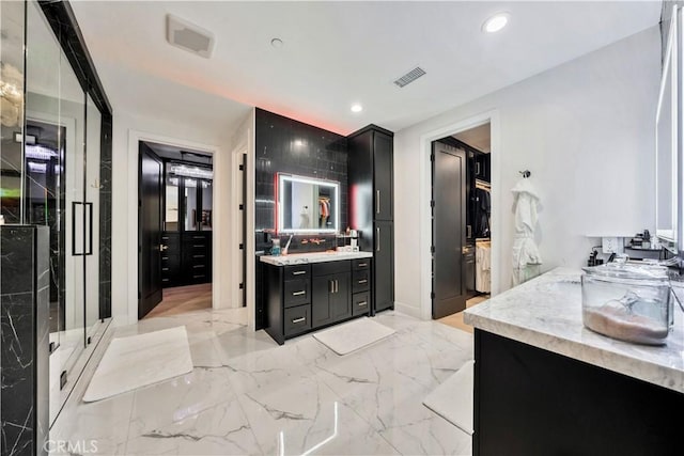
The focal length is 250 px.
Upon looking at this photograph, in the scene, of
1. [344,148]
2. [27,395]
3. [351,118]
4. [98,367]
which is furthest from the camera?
[344,148]

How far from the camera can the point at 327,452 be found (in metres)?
1.35

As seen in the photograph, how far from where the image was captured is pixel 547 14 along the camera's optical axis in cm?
167

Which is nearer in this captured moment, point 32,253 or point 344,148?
point 32,253

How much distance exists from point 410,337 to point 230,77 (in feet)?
10.7

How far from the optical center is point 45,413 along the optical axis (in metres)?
1.29

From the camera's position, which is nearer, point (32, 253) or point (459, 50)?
point (32, 253)

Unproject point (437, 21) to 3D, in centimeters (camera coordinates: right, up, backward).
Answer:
(67, 145, -173)

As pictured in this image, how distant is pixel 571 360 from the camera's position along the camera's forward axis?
664mm

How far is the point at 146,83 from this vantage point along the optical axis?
8.03 ft

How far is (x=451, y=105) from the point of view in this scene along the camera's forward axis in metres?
2.88

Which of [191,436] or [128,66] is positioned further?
[128,66]

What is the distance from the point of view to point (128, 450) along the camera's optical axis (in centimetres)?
136

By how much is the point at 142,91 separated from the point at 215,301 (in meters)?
2.77

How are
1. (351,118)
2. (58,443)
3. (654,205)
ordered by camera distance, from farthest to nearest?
(351,118), (654,205), (58,443)

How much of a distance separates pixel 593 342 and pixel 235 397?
6.68 feet

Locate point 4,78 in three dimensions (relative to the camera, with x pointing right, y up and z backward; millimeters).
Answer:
(-1995, 885, -1458)

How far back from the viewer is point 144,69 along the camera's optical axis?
2287mm

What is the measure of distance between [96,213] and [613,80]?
16.8 feet

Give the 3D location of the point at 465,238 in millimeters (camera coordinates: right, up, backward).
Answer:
(1917, -166, -3826)

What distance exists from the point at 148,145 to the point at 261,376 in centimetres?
354

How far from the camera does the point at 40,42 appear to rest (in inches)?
68.3

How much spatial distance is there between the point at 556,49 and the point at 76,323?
193 inches
